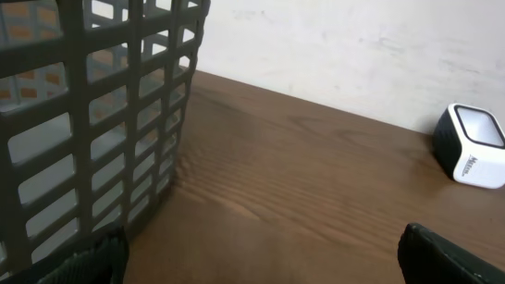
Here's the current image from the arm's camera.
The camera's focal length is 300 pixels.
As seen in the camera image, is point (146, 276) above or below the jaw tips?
below

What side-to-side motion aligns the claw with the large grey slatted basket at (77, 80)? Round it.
8 centimetres left

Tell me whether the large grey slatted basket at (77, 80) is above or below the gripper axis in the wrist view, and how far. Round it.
4 centimetres up

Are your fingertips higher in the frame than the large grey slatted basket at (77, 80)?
no

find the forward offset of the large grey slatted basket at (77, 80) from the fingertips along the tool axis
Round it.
5 centimetres

